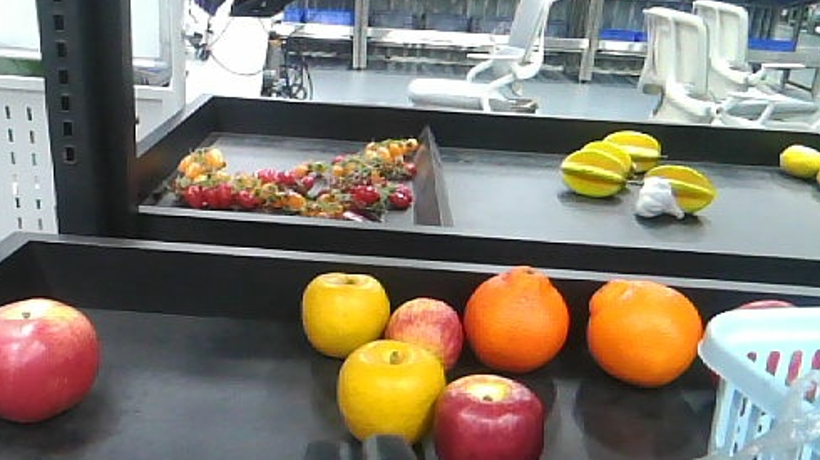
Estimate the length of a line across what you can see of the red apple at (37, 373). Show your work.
Physical size ≈ 8.8 cm
Endpoints: (14, 304), (51, 415)
Apparent size = √((51 − 14)² + (415 − 304)²) = 117 px
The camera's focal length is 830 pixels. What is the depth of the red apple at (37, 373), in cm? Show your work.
Depth = focal length × physical size / apparent size = 830 × 8.8 / 117 = 62.4 cm
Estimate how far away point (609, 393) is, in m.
0.73
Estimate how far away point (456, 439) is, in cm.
56.7
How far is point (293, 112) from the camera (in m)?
1.56
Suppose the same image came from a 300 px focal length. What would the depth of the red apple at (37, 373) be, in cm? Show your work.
Depth = focal length × physical size / apparent size = 300 × 8.8 / 117 = 22.6 cm
